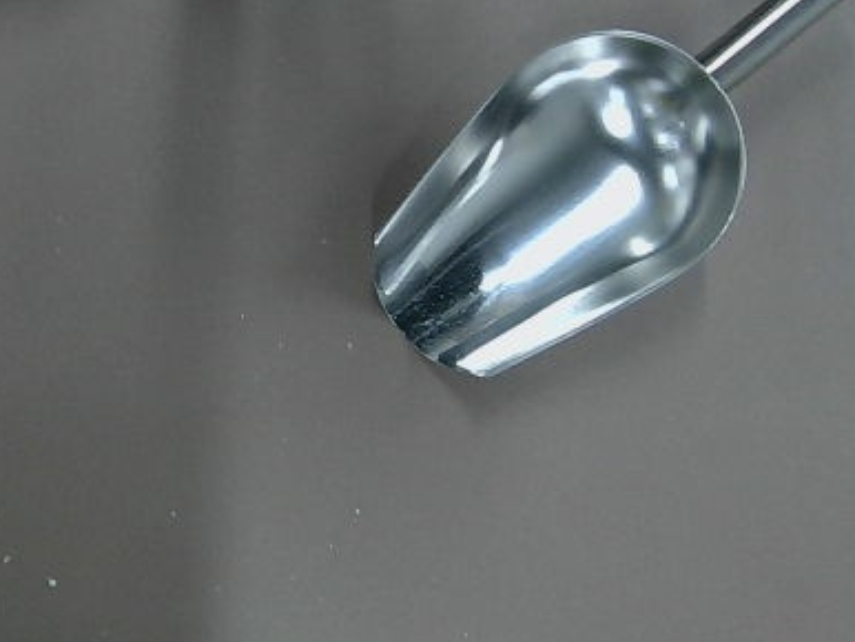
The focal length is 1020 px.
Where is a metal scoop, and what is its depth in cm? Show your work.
Location: (588, 187)
Opposite edges: (600, 31), (716, 240)
Size in the image = √((716 − 600)² + (240 − 31)²) = 239 px
Actual size ≈ 8.9 cm
Depth = focal length × actual size / size in the image = 1020 × 8.9 / 239 = 38.0 cm
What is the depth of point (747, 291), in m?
0.413
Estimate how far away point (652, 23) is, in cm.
43.1
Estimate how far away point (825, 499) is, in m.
0.400
